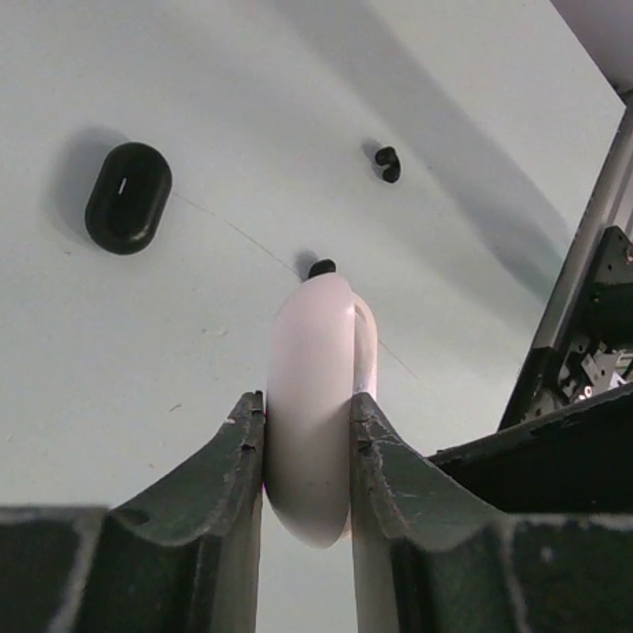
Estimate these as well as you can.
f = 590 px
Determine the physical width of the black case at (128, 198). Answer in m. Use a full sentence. The width of the black case at (128, 198) is 0.039 m.
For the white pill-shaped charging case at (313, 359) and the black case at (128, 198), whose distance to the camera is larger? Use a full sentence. Measured from the camera, the farther of the white pill-shaped charging case at (313, 359) and the black case at (128, 198) is the black case.
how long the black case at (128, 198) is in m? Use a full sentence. Along its longest axis, the black case at (128, 198) measures 0.065 m.
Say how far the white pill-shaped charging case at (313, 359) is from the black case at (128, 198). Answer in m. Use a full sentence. The direct distance between the white pill-shaped charging case at (313, 359) and the black case at (128, 198) works out to 0.233 m.
